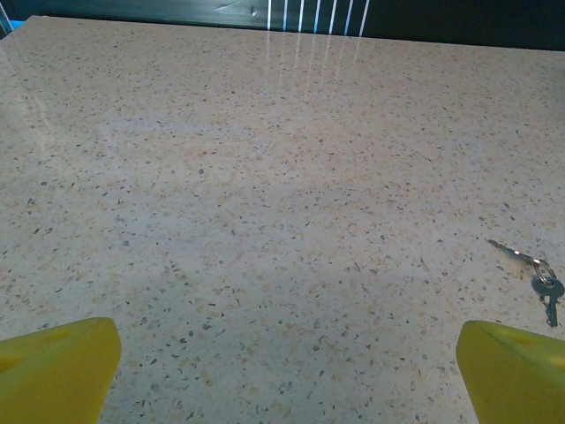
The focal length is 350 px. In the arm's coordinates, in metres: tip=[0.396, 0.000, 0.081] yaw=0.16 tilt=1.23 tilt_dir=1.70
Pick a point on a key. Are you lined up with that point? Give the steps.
Key: at (546, 290)
Spot straight below the gripper: (272, 406)
Offset right in the picture ≈ 0.151 m
Offset up in the picture ≈ 0.063 m
Picture right, in the arm's axes = (cos(yaw), sin(yaw)) = (cos(0.16), sin(0.16)) = (0.987, 0.159)
Picture up, in the arm's axes = (-sin(yaw), cos(yaw)) = (-0.159, 0.987)
Move = offset right × picture right + offset up × picture up = 0.151 × (0.987, 0.159) + 0.063 × (-0.159, 0.987) = (0.139, 0.086) m
Target = tip + move = (0.396, 0.000) + (0.139, 0.086) = (0.535, 0.086) m
Distance to move = √(0.139² + 0.086²) = 0.163 m
Lined up (within 0.02 m)? 0.163 ≥ 0.02, so no
